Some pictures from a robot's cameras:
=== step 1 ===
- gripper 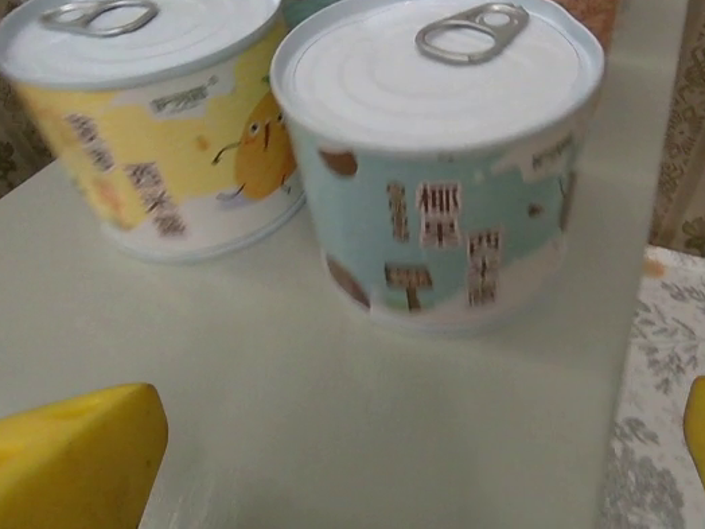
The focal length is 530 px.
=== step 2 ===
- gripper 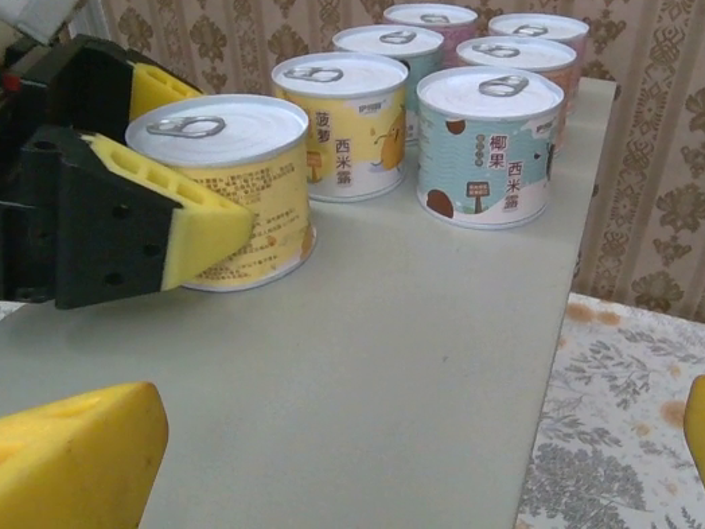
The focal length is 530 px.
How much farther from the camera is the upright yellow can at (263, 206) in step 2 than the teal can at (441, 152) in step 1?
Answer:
11.6 cm
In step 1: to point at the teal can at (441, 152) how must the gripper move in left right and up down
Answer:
Right by 0.3 cm / up by 4.0 cm
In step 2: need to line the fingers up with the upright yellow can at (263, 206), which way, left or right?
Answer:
Left
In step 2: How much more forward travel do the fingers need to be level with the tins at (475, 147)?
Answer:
16.7 cm
